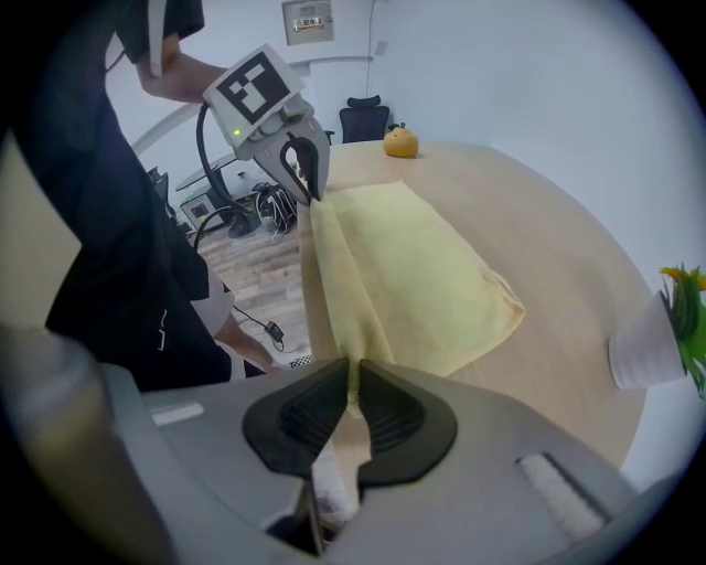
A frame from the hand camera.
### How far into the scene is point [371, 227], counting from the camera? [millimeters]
Roughly 201 mm.

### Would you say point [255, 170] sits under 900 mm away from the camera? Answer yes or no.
no

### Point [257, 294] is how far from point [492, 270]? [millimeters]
Approximately 1268 mm.

